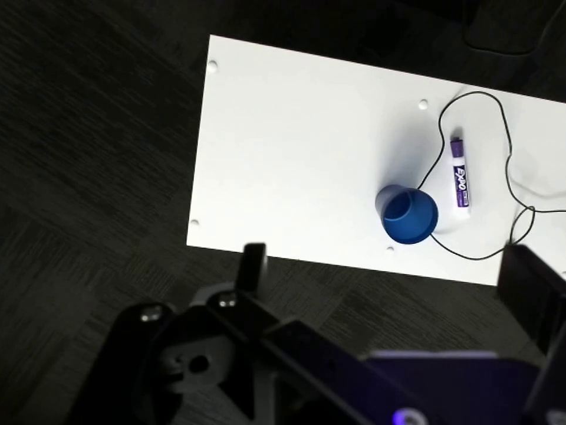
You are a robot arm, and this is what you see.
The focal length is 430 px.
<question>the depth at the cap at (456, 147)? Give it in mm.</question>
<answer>Roughly 619 mm</answer>
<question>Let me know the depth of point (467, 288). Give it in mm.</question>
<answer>Roughly 1426 mm</answer>
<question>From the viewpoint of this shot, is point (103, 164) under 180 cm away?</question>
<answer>Yes</answer>
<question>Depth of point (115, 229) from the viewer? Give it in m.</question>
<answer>Roughly 1.308 m</answer>
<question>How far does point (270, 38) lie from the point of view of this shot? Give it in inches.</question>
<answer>Roughly 46.5 in</answer>
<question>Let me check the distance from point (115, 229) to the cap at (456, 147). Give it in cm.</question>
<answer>Roughly 102.7 cm</answer>
